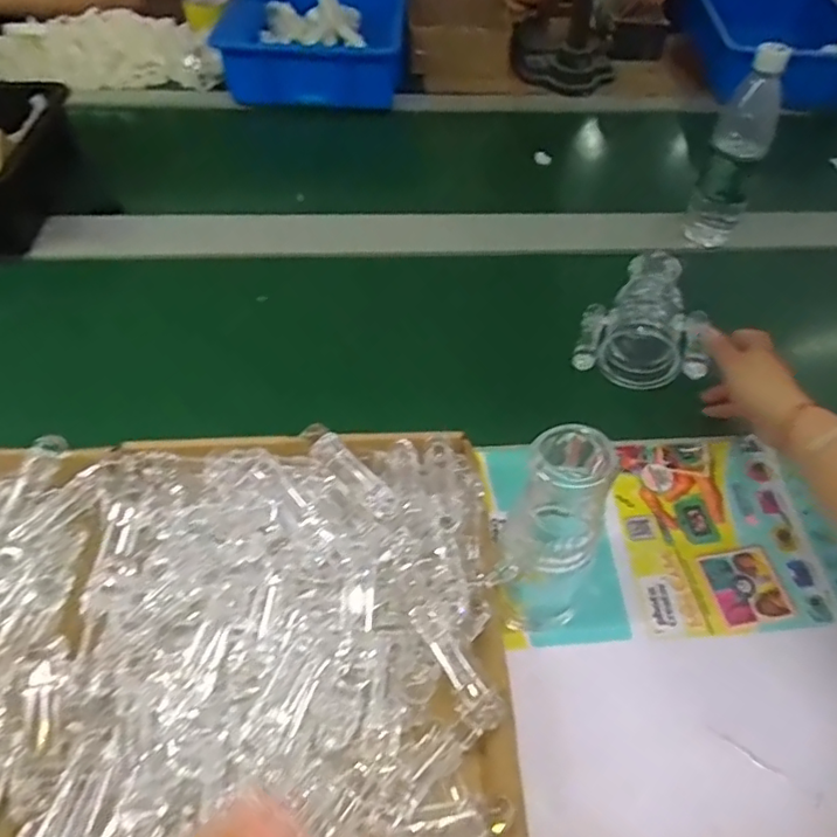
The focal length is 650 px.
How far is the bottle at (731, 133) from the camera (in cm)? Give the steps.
Opposite edges: (777, 43), (702, 247)
Actual size ≈ 25.6 cm
Size in pixels = √((777 - 702)² + (247 - 43)²) = 217 px
Depth = focal length · actual size / size in pixels = 650 · 25.6 / 217 = 76.7 cm
